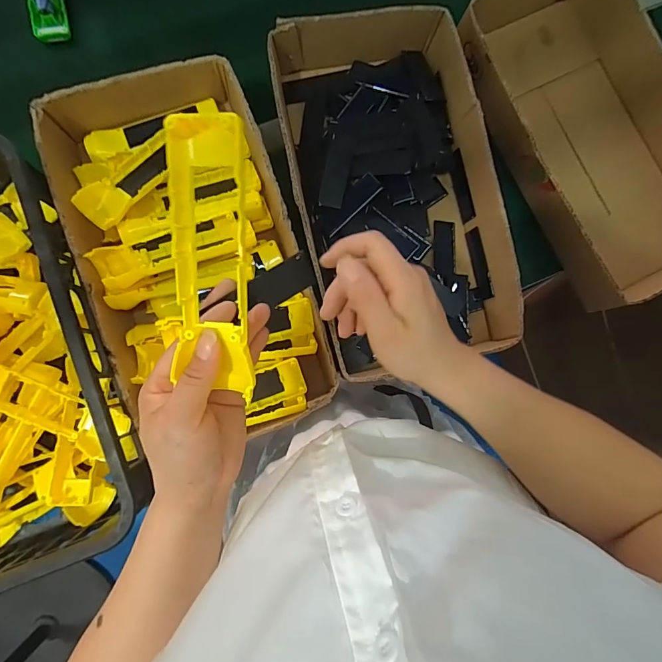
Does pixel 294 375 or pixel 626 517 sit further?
pixel 294 375

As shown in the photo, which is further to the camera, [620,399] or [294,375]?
[620,399]

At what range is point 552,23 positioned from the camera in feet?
1.960

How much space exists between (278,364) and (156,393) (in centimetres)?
21.1

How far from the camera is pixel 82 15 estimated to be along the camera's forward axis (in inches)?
23.74

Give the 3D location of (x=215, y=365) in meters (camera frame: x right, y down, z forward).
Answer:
(-0.072, 0.021, 0.258)

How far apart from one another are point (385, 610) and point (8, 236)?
1.765 feet

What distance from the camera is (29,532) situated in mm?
476

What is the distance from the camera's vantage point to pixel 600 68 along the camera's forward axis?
598 mm

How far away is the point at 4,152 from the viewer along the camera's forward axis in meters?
0.391

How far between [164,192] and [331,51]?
0.922ft

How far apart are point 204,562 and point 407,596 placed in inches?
5.36

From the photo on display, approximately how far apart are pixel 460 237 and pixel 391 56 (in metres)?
0.264

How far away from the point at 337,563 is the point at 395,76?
584 mm

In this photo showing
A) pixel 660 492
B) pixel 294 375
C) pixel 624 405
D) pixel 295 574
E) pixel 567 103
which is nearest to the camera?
pixel 295 574

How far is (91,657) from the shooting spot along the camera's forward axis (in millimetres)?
262

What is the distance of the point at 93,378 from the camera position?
1.273 ft

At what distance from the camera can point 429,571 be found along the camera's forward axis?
21.0cm

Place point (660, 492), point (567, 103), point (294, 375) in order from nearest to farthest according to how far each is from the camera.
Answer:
point (660, 492), point (294, 375), point (567, 103)

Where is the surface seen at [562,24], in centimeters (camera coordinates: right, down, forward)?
(33.7, -44.6, 59.8)

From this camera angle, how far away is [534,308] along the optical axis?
3.435 feet

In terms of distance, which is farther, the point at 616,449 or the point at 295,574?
the point at 616,449

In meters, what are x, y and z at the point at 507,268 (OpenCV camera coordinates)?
(0.210, -0.074, 0.490)
